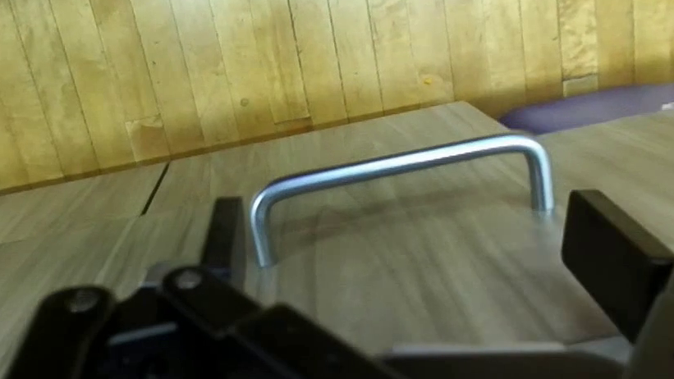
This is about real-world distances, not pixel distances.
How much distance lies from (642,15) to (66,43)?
88.1 centimetres

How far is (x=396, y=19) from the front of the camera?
0.904 metres

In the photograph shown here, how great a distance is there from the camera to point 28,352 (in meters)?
0.091

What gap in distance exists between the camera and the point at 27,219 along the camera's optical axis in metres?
0.721

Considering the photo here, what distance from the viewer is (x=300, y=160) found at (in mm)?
758

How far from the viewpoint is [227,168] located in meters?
0.783

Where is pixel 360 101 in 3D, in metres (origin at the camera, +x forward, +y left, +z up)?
(0.939, -0.036, 0.139)

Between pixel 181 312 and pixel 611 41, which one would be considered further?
pixel 611 41

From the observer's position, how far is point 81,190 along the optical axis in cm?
80.1

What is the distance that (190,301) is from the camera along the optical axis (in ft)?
0.347

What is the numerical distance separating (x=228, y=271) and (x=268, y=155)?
2.253 feet

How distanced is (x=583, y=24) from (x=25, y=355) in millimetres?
991

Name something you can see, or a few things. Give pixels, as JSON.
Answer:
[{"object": "metal handle", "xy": [401, 165]}]

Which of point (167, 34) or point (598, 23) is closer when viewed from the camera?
point (167, 34)

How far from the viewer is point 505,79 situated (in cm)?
95.6

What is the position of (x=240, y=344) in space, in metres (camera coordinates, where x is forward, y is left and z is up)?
(0.091, 0.015, -0.023)

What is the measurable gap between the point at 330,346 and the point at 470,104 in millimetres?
825

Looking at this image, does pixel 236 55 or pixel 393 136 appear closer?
pixel 393 136
